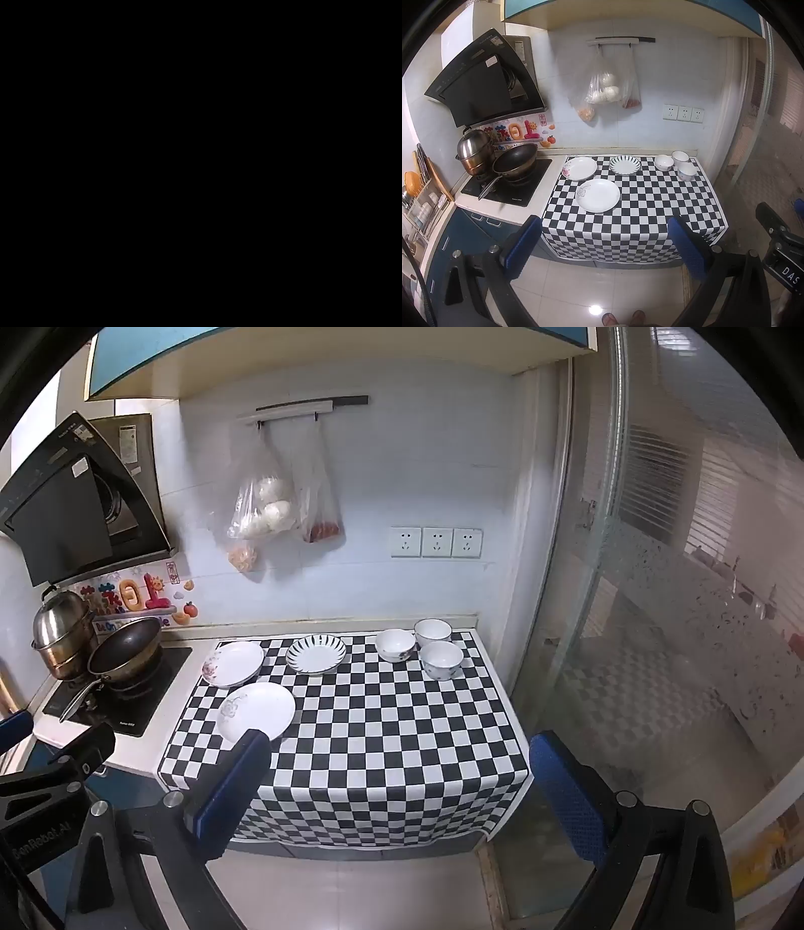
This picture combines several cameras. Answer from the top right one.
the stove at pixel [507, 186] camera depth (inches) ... 31.8
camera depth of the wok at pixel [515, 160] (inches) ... 34.3
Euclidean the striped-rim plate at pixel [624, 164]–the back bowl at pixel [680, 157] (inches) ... 13.5
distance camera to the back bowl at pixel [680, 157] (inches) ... 32.8
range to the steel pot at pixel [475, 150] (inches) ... 28.7
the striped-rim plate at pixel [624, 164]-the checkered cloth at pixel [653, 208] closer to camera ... checkered cloth
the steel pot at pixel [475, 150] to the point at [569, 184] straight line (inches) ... 26.4
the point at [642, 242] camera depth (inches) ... 23.0
